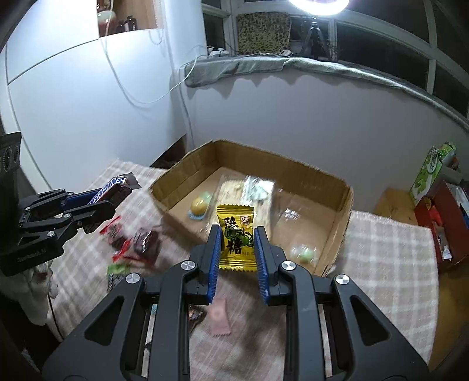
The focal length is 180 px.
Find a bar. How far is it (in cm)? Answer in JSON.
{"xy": [113, 189], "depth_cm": 14.3}
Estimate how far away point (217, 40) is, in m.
0.974
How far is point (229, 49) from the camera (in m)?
1.031
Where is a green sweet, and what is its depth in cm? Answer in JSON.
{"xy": [119, 268], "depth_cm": 21.3}
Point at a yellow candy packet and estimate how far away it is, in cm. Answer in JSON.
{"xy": [236, 237], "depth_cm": 12.3}
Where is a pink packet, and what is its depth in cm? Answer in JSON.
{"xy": [218, 318], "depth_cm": 16.4}
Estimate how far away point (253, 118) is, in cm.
66.1
